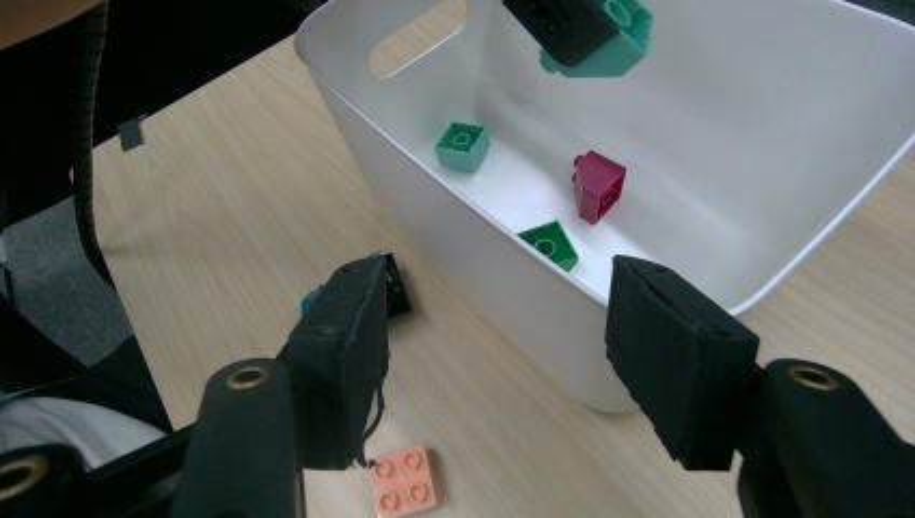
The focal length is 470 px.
### Quick one: the maroon brick @ (x=598, y=188) wider than 8 cm? True or false?
False

### Where the maroon brick @ (x=598, y=188) currently is, that's where the small teal brick @ (x=465, y=145) should go; what's the move in the camera's left/right, up/down and forward/back directions? Use centimetres.
Right by 8.7 cm, down by 4.2 cm and back by 5.6 cm

